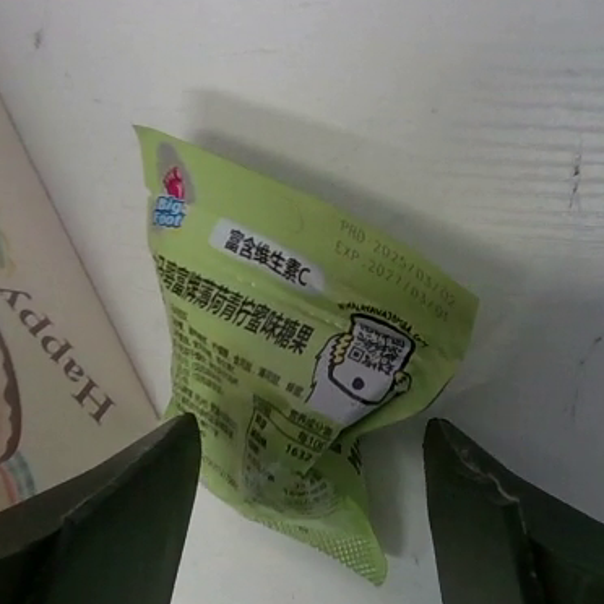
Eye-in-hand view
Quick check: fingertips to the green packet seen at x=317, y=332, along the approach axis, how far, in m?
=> Something like 0.009 metres.
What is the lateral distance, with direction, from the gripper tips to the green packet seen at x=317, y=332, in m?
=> Around 0.002 metres to the right.
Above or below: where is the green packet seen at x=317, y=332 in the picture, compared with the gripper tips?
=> The green packet seen at x=317, y=332 appears above the gripper tips in the picture.
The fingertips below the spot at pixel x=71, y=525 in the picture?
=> No.
